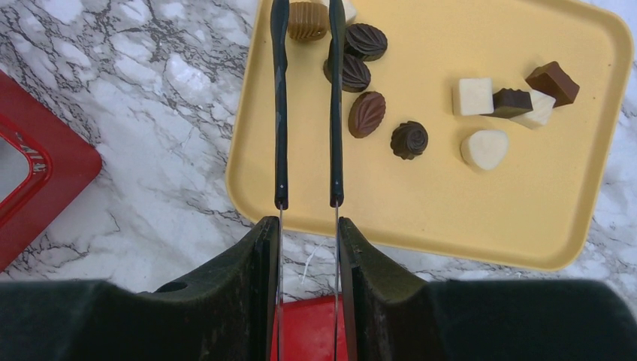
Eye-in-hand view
jaw tips to the tan chocolate at (309, 21) forward along the gripper's pointing direction: 140 mm
lateral correction for the yellow tray at (450, 202): right 113 mm
remaining end effector advance to the yellow tray at (450, 202): 78 mm
